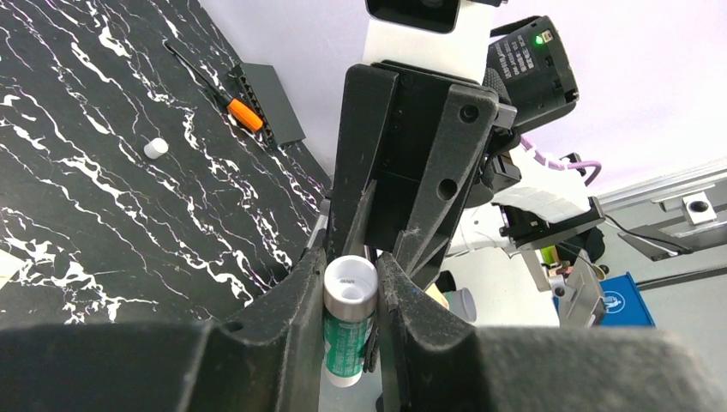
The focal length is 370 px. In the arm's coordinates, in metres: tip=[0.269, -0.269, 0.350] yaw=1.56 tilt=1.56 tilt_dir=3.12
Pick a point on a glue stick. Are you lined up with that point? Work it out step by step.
Glue stick: at (349, 278)
Spot straight below the gripper: (7, 377)
Error right in the image ≈ -0.011 m, after correcting for the viewing angle (in raw pixels, the point is right of the landing spot)
Error up in the image ≈ -0.018 m, after correcting for the viewing angle (in raw pixels, the point is above the landing spot)
Image right, in the arm's axes = (cos(yaw), sin(yaw)) = (cos(1.56), sin(1.56)) = (0.011, 1.000)
Image up, in the arm's axes = (-sin(yaw), cos(yaw)) = (-1.000, 0.011)
Move = error right × image right + error up × image up = -0.011 × (0.011, 1.000) + (-0.018) × (-1.000, 0.011) = (0.018, -0.011) m
Goal = tip + move = (0.269, -0.269) + (0.018, -0.011) = (0.287, -0.280) m
Distance to move = √(0.018² + (-0.011)²) = 0.021 m
Lined up (within 0.02 m)? 0.021 ≥ 0.02, so no
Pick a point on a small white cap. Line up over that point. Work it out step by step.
Small white cap: at (155, 149)
Spot straight below the gripper: (7, 377)
Error right in the image ≈ 0.014 m
Error up in the image ≈ 0.267 m
Image right, in the arm's axes = (cos(yaw), sin(yaw)) = (cos(1.56), sin(1.56)) = (0.011, 1.000)
Image up, in the arm's axes = (-sin(yaw), cos(yaw)) = (-1.000, 0.011)
Move = error right × image right + error up × image up = 0.014 × (0.011, 1.000) + 0.267 × (-1.000, 0.011) = (-0.267, 0.017) m
Goal = tip + move = (0.269, -0.269) + (-0.267, 0.017) = (0.002, -0.252) m
Distance to move = √((-0.267)² + 0.017²) = 0.268 m
Lined up before moving (within 0.02 m)? 0.268 ≥ 0.02, so no
